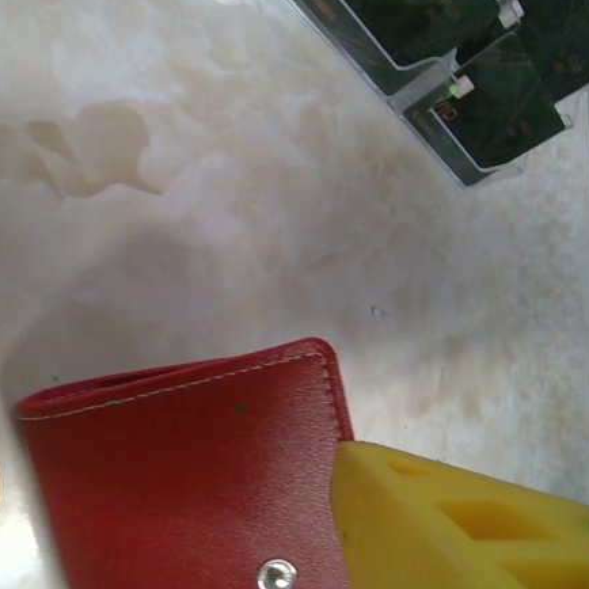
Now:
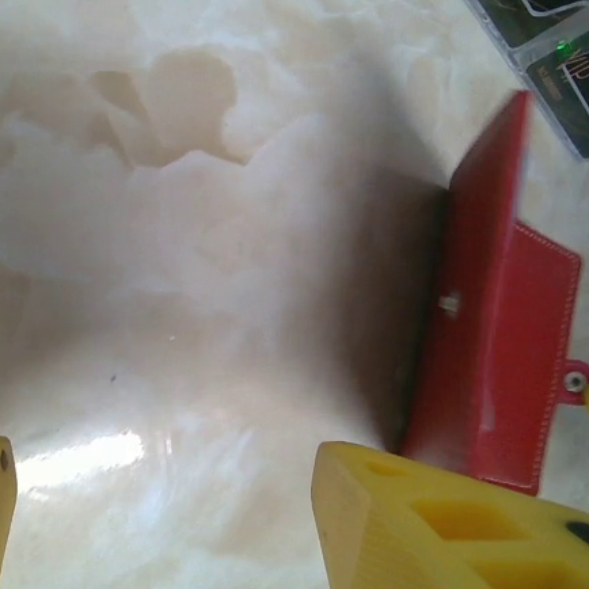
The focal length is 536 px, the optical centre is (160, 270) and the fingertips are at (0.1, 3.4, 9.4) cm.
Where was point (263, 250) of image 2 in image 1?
[182, 266]
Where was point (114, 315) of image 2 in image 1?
[54, 323]
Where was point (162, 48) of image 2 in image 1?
[83, 101]
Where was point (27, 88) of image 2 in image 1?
out of view
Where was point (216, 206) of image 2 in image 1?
[137, 230]
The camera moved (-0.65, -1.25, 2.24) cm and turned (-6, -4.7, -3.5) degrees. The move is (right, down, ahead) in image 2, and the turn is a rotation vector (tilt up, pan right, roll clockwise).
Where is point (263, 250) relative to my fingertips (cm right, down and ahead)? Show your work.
In image 1: (182, 266)
Lens distortion: small
Corrected for the turn = (182, 266) rotated by (6, 4.7, 3.5) degrees = (229, 212)
Shift in y = 212 − 250 = -38 px
Pixels from centre = 212 − 270 = -58 px
Depth = (focal length × move down − pixels from centre × move ahead) ÷ shift = (536 × (-1.25) − (-58) × 2.24) ÷ (-38) = (-670 − (-129.92)) ÷ (-38) = -540.08 ÷ (-38) = 14.2 cm
Right of the camera = (x − centre x) × depth ÷ focal length = (263 − 160) × 14.2 ÷ 536 = 2.7 cm
Down from the camera = (y − centre y) × depth ÷ focal length = (250 − 270) × 14.2 ÷ 536 = -0.5 cm
Offset = (right, down, depth) − fingertips = (2.7, -0.5, 14.2) − (0.1, 3.4, 9.4) = (2.6, -3.9, 4.8) cm
Between the fingers? no
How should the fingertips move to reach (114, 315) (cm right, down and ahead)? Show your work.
In image 1: (54, 323)
Lens distortion: small
Corrected for the turn = (54, 323) rotated by (6, 4.7, 3.5) degrees = (98, 261)
Shift in y = 261 − 315 = -54 px
Pixels from centre = 261 − 270 = -9 px
Depth = (focal length × move down − pixels from centre × move ahead) ÷ shift = (536 × (-1.25) − (-9) × 2.24) ÷ (-54) = (-670 − (-20.16)) ÷ (-54) = -649.84 ÷ (-54) = 12.0 cm
Right of the camera = (x − centre x) × depth ÷ focal length = (114 − 160) × 12.0 ÷ 536 = -1.0 cm
Down from the camera = (y − centre y) × depth ÷ focal length = (315 − 270) × 12.0 ÷ 536 = 1.0 cm
Offset = (right, down, depth) − fingertips = (-1.0, 1.0, 12.0) − (0.1, 3.4, 9.4) = (-1.1, -2.4, 2.6) cm
Between the fingers? no
